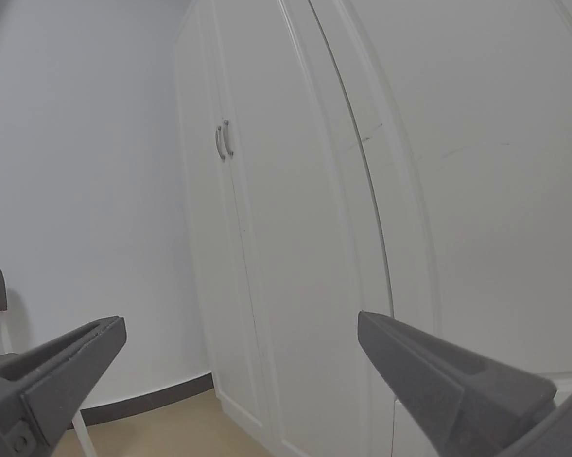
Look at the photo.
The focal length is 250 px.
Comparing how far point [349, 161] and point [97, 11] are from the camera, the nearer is point [349, 161].
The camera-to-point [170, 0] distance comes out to 120.2 centimeters.
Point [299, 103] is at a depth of 47.4 centimeters.
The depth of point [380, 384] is 41.5 centimeters.
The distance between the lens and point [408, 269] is 36.6 centimeters.
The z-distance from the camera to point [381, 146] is 36.8 centimeters.
